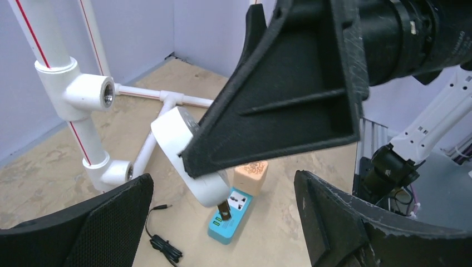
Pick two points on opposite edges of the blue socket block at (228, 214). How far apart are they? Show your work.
Physical size ≈ 10.7 cm
Opposite edges: (216, 240), (241, 191)
Apparent size = √((241 - 216)² + (240 - 191)²) = 55 px
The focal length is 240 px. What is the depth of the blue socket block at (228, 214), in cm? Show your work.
Depth = focal length × physical size / apparent size = 240 × 10.7 / 55 = 46.7 cm
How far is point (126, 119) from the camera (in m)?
0.63
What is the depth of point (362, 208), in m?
0.09
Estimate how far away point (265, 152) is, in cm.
11.3
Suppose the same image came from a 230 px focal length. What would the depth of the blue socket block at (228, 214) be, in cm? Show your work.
Depth = focal length × physical size / apparent size = 230 × 10.7 / 55 = 44.7 cm
